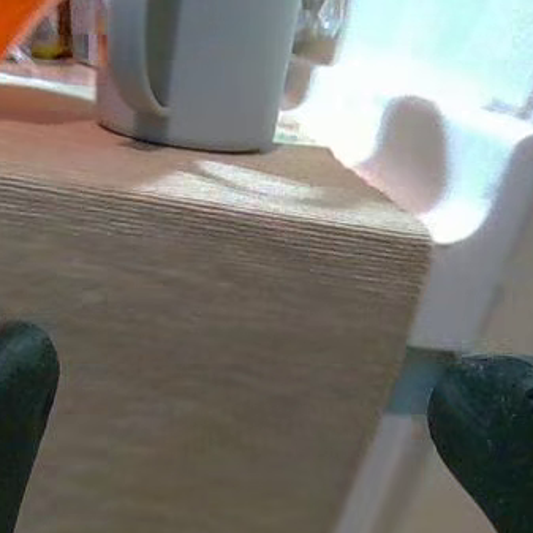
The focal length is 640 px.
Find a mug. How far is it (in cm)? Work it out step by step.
Position in the image: (200, 29)
Opposite edges: (106, 47), (291, 56)
Size in pixels = sqrt((291 - 106)^2 + (56 - 47)^2) = 185 px
Actual size: about 6.7 cm
Distance from the camera = focal length * actual size / size in pixels = 640 * 6.7 / 185 = 23.2 cm
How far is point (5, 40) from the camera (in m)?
0.228
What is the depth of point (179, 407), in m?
0.197
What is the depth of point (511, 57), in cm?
20.8
